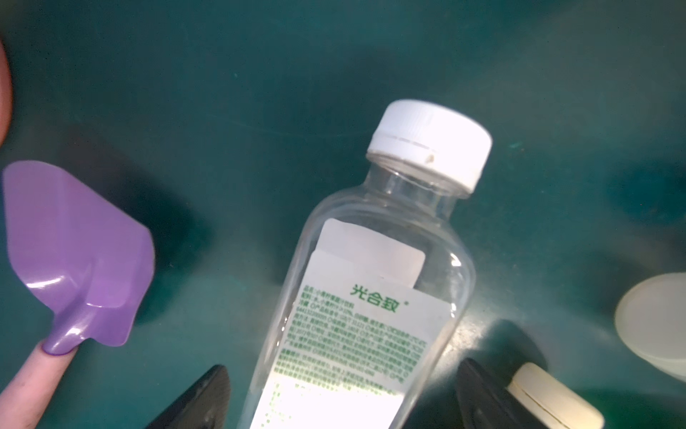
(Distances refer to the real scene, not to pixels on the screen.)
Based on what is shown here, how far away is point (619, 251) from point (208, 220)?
0.208m

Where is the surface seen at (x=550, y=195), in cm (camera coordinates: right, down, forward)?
(10.1, -1.7, 11.4)

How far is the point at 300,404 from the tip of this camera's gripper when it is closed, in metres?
0.018

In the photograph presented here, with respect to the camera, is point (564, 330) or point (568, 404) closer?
point (568, 404)

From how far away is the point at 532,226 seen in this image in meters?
0.118

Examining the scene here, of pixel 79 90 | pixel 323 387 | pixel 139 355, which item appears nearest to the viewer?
pixel 323 387

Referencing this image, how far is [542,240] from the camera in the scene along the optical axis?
11.9 cm

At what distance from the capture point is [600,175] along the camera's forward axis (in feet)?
0.364

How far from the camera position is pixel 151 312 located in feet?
0.465

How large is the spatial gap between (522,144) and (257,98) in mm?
125

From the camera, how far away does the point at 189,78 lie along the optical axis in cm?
11.4

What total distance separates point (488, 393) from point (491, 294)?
0.218 feet

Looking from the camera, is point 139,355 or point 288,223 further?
point 139,355

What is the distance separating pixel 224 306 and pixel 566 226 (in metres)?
0.182

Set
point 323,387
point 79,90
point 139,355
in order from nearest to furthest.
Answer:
point 323,387, point 79,90, point 139,355

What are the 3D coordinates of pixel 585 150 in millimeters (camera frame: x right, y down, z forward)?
(112, -36, 109)

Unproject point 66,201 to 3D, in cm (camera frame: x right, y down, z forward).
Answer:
(-12.4, -1.4, 10.9)

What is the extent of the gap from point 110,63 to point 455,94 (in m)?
0.162

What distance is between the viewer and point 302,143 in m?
0.116

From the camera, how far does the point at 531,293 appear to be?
12.5cm

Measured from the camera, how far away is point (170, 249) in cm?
13.2

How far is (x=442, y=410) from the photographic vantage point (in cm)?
14.4

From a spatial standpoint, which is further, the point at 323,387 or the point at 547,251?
the point at 547,251

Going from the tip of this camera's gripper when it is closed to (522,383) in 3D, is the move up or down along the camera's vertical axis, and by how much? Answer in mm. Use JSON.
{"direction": "down", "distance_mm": 19}

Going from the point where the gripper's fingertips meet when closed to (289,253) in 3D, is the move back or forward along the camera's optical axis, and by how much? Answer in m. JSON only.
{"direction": "forward", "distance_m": 0.035}

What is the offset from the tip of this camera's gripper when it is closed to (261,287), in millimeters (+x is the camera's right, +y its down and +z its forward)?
(-42, -23, 40)

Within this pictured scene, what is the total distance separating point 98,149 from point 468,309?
20.9cm
